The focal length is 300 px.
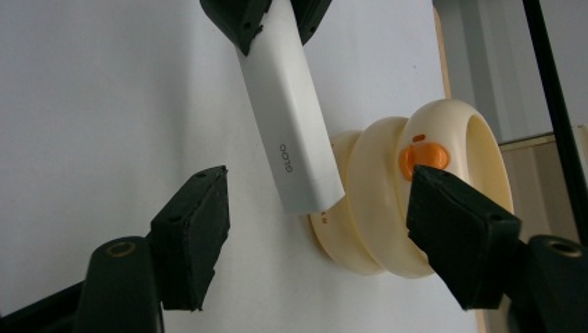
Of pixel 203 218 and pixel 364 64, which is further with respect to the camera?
pixel 364 64

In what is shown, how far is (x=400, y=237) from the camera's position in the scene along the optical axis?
0.156m

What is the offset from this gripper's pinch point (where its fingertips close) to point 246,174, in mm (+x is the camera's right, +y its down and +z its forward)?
(-36, -2, 62)

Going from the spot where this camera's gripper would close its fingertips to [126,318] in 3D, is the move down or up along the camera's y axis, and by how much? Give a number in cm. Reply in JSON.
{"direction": "down", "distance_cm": 1.7}

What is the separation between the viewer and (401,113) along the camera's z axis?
0.334 meters

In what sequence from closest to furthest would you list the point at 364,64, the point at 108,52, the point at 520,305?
the point at 520,305
the point at 108,52
the point at 364,64

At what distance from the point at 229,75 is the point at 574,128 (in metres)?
1.387

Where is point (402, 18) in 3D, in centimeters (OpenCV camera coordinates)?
(14.2, -19.2, 39.0)

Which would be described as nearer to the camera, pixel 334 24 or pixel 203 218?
pixel 203 218

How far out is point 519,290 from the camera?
6.2 cm

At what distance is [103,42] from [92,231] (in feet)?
0.272

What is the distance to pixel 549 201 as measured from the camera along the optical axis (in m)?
1.145

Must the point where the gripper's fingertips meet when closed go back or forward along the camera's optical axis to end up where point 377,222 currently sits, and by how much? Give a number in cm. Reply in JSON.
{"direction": "forward", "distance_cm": 4.7}

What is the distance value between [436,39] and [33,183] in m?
0.521

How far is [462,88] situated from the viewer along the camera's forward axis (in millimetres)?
1393

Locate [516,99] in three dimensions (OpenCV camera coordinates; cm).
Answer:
(93.2, -28.0, 124.9)

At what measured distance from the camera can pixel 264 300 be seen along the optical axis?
6.57 inches

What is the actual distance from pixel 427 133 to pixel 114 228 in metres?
0.146

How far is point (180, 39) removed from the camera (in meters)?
0.161

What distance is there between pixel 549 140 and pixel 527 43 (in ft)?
1.392

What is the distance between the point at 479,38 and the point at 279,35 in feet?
5.344

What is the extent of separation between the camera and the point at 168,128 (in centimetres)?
14.8

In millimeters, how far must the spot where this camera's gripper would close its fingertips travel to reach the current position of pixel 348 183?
65

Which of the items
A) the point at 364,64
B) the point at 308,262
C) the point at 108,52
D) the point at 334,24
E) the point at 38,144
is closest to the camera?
the point at 38,144

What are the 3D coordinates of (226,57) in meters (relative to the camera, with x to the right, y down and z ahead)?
(-0.040, -0.065, 0.181)

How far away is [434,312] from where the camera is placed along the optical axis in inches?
11.79

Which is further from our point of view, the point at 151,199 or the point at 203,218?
the point at 151,199
